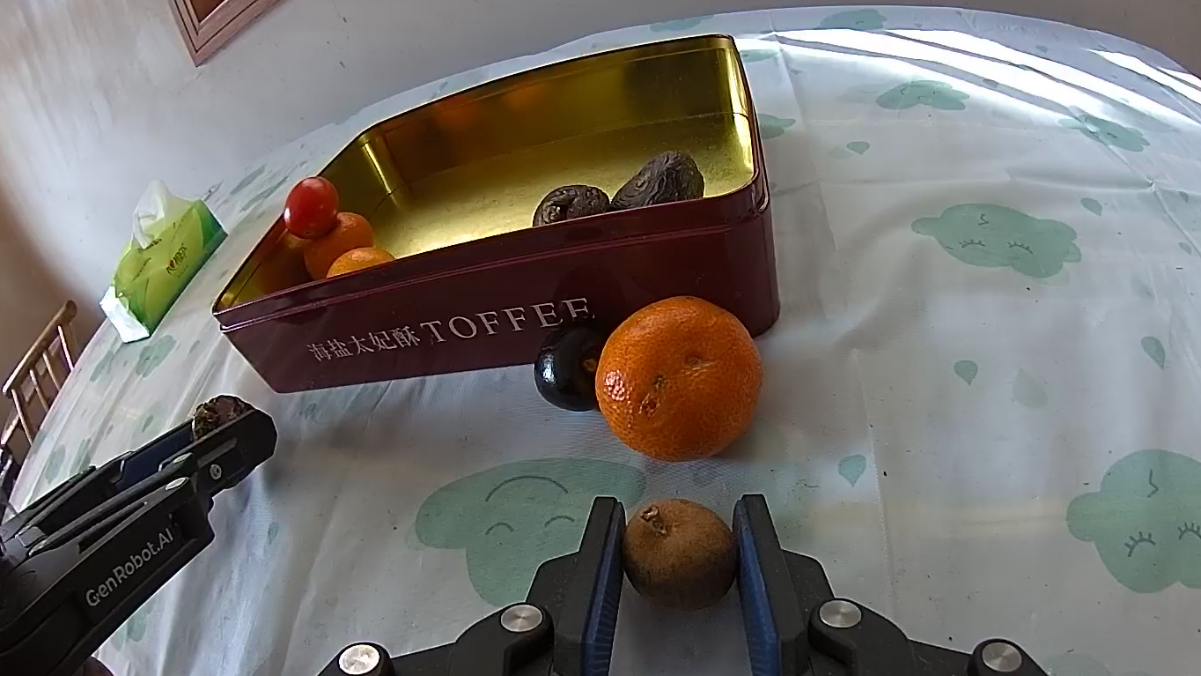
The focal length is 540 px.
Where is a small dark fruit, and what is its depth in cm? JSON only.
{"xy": [565, 367], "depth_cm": 14.9}
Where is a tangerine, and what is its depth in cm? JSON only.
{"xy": [678, 371], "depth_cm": 12.4}
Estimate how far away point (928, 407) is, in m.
0.138
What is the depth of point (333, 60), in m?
0.581
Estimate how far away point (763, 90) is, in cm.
29.8
